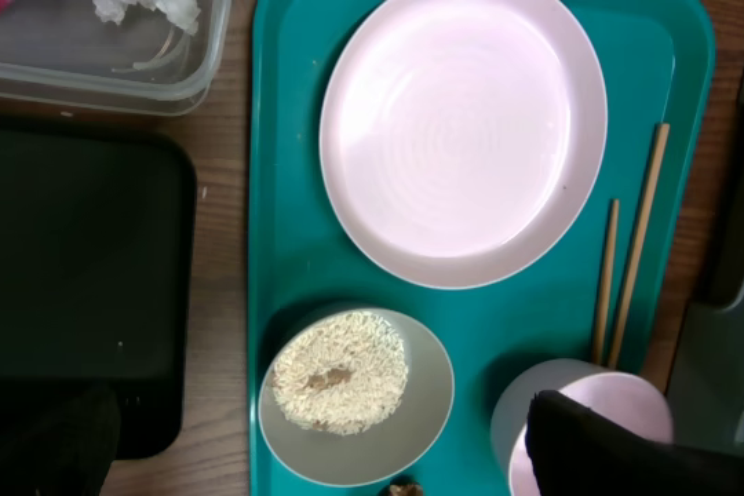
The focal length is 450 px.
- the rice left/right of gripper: right
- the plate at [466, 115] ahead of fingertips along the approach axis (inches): 8.6
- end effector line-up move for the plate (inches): 3.5 to the right; 1.0 up
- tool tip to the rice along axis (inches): 6.2
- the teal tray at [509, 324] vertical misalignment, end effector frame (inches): 4.8 down
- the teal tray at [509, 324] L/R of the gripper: right
